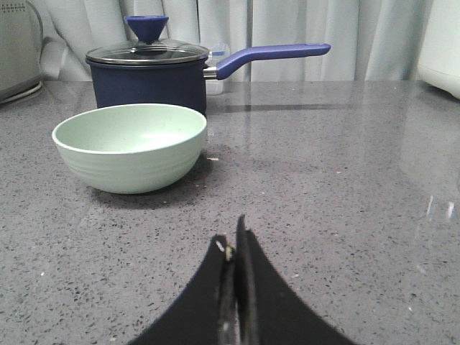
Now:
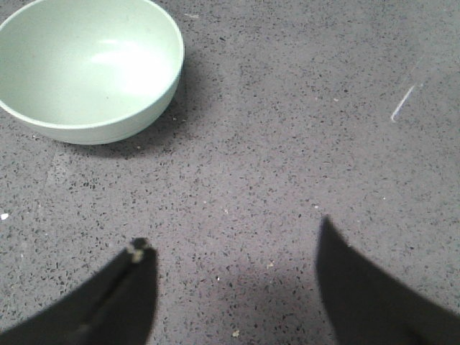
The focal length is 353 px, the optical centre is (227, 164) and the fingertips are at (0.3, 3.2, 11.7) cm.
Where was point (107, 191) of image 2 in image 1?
[133, 229]
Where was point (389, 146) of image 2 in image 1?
[396, 196]
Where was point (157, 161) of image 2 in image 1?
[180, 209]
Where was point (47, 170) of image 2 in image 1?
[81, 218]
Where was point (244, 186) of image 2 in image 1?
[262, 223]
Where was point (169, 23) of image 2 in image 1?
[196, 117]
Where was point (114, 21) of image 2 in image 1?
[153, 128]
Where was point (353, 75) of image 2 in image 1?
[351, 160]
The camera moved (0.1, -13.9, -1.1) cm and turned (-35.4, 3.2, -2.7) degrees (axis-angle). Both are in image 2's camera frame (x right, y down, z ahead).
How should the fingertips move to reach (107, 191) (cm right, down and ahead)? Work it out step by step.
In image 1: (133, 229)
Lens distortion: small
Corrected for the turn = (133, 229) rotated by (35.4, -3.2, 2.7) degrees = (104, -7)
Shift in y = -7 - 191 = -198 px
Pixels from centre = -7 - 164 = -171 px
Depth = (focal length * move down - pixels from centre * move ahead) / shift = (353 * (-13.9) - (-171) * (-1.1)) / (-198) = (-4906.7 - 188.1) / (-198) = -5094.8 / (-198) = 25.7 cm
Right of the camera = (x - centre x) * depth / focal length = (107 - 227) * 25.7 / 353 = -8.7 cm
Down from the camera = (y - centre y) * depth / focal length = (191 - 164) * 25.7 / 353 = 2.0 cm
Offset = (right, down, depth) - fingertips = (-8.7, 2.0, 25.7) - (0.3, 3.2, 11.7) = (-9.0, -1.2, 14.0) cm
If I closed now, would that point be between the fingertips? no
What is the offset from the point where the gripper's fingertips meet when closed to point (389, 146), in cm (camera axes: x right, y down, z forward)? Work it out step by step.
In image 1: (396, 196)
Lens distortion: small
Corrected for the turn = (396, 196) rotated by (35.4, -3.2, 2.7) degrees = (398, -30)
Shift in y = -30 - 146 = -176 px
Pixels from centre = -30 - 164 = -194 px
Depth = (focal length * move down - pixels from centre * move ahead) / shift = (353 * (-13.9) - (-194) * (-1.1)) / (-176) = (-4906.7 - 213.4) / (-176) = -5120.1 / (-176) = 29.1 cm
Right of the camera ~ 13.2 cm
Down from the camera ~ -1.4 cm
Offset = (right, down, depth) - fingertips = (13.2, -1.4, 29.1) - (0.3, 3.2, 11.7) = (12.9, -4.6, 17.4) cm
If I closed now, would that point be between the fingertips? no
